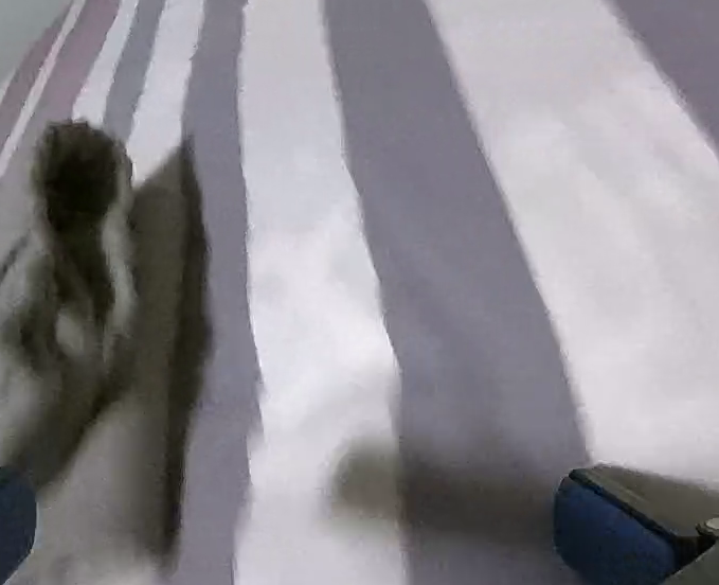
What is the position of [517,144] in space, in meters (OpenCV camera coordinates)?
(0.043, -0.040, 0.209)

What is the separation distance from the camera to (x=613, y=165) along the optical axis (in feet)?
0.593

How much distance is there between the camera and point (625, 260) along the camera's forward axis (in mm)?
165

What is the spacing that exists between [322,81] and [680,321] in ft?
0.647

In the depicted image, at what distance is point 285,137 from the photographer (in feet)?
0.987

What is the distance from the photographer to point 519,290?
0.597ft

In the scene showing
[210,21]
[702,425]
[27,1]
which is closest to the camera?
[702,425]

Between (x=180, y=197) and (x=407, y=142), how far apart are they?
0.136 m

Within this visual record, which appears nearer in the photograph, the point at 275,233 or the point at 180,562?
the point at 180,562

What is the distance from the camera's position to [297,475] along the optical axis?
201mm

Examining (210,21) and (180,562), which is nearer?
(180,562)

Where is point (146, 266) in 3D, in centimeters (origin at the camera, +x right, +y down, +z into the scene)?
(-8.9, -1.1, 32.3)

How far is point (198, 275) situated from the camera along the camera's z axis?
294 millimetres

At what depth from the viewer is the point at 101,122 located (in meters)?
0.505

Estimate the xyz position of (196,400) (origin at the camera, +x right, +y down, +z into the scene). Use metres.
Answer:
(-0.053, 0.035, 0.251)

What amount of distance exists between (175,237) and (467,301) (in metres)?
0.169

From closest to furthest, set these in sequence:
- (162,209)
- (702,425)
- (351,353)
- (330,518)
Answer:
(702,425)
(330,518)
(351,353)
(162,209)

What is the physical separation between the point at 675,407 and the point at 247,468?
0.402 feet

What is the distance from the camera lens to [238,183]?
308 millimetres

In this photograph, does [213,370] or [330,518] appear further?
[213,370]

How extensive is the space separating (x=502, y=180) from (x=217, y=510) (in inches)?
4.75

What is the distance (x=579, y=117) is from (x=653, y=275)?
5.8cm

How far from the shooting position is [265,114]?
0.323m
